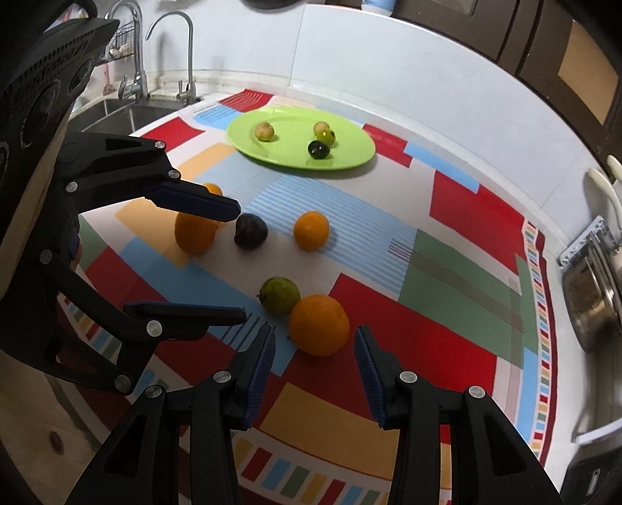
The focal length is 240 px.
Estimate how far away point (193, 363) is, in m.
0.138
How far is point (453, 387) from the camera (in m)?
0.158
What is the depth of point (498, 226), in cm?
31.2
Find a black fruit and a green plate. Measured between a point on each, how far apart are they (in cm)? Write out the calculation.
Black fruit: pixel (251, 230), depth ≈ 18.1 cm
Green plate: pixel (353, 149), depth ≈ 31.3 cm
Gap in the image plane ≈ 17.6 cm
Depth gap = 31.3 - 18.1 = 13.2 cm
Straight-line distance = sqrt(gap in the image plane^2 + depth gap^2) = sqrt(17.6^2 + 13.2^2) = 22.0 cm
